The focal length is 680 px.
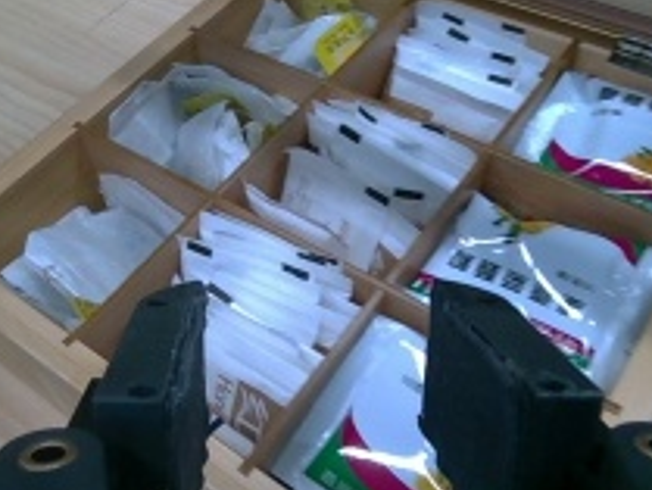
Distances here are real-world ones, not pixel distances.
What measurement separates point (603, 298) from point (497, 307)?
0.433ft

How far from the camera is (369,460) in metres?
0.186

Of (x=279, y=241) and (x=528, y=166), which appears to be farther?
(x=528, y=166)

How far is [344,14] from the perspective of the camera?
0.310m

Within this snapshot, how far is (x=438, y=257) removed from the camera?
22.6cm

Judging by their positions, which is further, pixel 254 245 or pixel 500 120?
pixel 500 120

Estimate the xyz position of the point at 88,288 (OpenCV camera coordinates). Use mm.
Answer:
(-83, 15, 231)

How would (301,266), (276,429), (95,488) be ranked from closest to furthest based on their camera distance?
(95,488) → (276,429) → (301,266)

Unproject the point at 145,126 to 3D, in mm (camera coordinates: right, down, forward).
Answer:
(-75, -49, 279)

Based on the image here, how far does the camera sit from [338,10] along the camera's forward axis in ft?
1.045

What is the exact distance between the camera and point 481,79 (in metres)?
0.280

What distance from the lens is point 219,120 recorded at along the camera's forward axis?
0.844ft

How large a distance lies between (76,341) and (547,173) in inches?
6.44

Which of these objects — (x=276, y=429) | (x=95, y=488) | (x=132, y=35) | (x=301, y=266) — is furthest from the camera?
(x=132, y=35)

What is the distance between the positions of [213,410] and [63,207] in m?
0.108

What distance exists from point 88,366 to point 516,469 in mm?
150

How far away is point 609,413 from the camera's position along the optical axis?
183mm

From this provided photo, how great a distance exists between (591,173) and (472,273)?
0.206ft

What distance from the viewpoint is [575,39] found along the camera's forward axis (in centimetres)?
27.7

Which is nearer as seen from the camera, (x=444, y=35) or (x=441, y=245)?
(x=441, y=245)

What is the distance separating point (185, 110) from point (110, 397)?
0.775 feet

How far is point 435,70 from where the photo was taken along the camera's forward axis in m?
0.282

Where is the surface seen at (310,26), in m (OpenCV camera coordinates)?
(-0.008, -0.097, 0.309)
